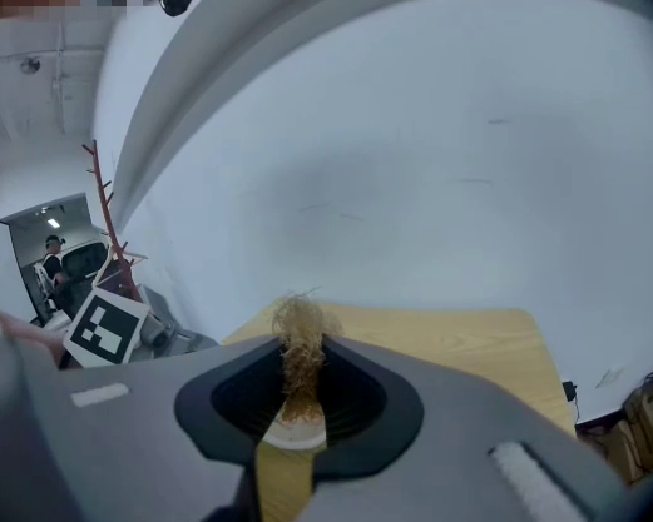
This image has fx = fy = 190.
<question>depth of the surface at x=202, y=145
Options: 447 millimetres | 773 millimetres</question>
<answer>447 millimetres</answer>
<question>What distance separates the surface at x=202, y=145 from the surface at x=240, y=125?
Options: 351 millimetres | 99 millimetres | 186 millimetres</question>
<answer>186 millimetres</answer>
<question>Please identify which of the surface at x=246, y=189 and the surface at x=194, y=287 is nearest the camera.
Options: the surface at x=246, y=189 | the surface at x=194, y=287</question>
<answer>the surface at x=246, y=189</answer>
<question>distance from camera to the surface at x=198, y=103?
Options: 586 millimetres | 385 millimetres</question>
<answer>385 millimetres</answer>
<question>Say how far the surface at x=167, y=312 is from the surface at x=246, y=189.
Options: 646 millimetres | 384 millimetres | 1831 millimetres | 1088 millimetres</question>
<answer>1831 millimetres</answer>
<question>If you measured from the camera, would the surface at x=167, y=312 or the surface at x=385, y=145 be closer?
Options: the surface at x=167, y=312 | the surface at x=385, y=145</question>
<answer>the surface at x=385, y=145</answer>
